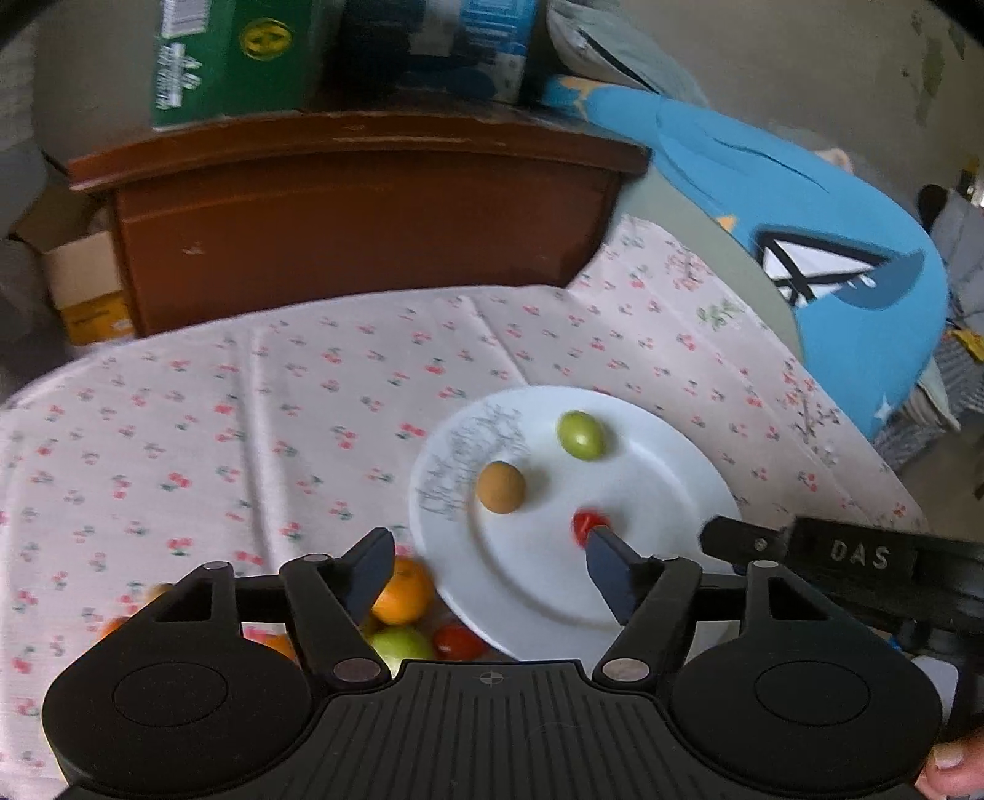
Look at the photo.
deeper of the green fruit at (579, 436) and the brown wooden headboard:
the brown wooden headboard
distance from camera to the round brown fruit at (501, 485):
0.246 m
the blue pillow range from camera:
0.256 m
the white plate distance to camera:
0.298 m
